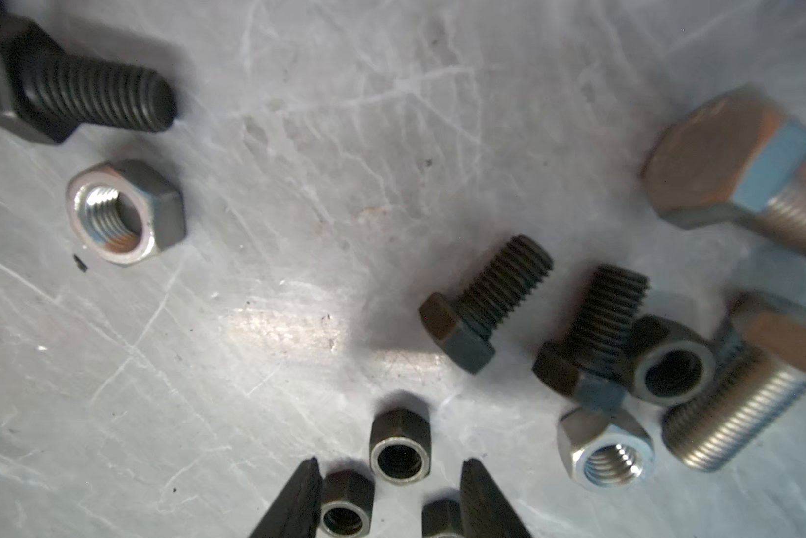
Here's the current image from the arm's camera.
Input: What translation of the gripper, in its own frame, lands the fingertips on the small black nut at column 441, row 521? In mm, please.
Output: right by 20 mm, down by 41 mm, forward by 12 mm
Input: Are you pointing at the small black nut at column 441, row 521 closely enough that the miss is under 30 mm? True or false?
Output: false
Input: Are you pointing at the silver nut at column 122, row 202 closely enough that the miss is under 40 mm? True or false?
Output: false
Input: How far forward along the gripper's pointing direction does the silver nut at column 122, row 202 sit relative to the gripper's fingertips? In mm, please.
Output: about 32 mm
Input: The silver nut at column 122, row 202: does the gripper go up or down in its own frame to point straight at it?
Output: up
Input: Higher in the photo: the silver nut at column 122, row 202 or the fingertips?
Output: the silver nut at column 122, row 202
